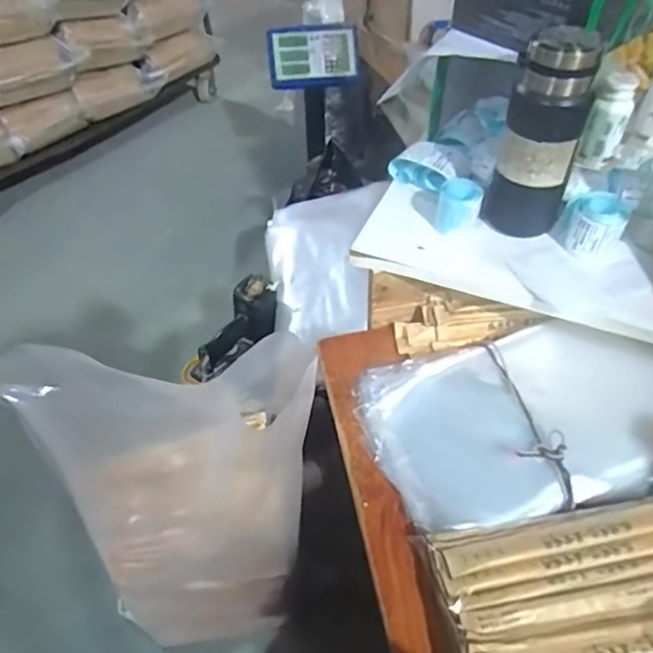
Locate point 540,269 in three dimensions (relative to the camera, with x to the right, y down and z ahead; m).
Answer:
(0.241, -0.064, 0.601)

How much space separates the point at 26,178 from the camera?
1759 mm

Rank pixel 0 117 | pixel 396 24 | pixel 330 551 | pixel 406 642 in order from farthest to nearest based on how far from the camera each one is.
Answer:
pixel 0 117, pixel 396 24, pixel 330 551, pixel 406 642

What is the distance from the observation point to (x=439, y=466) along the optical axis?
55.1 centimetres

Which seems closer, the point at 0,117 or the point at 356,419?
the point at 356,419

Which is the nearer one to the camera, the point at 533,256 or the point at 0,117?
the point at 533,256

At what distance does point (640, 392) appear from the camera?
597 millimetres

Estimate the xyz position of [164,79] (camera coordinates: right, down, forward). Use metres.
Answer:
(-0.580, -0.885, 1.909)

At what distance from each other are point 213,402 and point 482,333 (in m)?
0.346

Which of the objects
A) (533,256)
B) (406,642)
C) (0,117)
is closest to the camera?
(406,642)

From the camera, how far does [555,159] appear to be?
0.557 m

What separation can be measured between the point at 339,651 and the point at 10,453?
2.725 ft

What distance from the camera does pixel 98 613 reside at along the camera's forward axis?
105.4 centimetres

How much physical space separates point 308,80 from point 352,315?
0.772 metres

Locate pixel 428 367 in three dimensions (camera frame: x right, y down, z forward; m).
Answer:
(0.119, 0.048, 0.622)

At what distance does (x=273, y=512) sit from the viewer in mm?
628

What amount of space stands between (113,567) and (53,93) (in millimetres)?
1537

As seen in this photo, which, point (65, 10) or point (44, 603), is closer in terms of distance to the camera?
point (44, 603)

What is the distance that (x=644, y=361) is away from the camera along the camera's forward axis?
0.621 m

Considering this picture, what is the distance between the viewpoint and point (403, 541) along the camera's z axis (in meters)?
0.529

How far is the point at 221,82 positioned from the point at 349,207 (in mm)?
1373

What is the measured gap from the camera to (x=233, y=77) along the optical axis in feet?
7.118

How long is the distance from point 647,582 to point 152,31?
76.93 inches
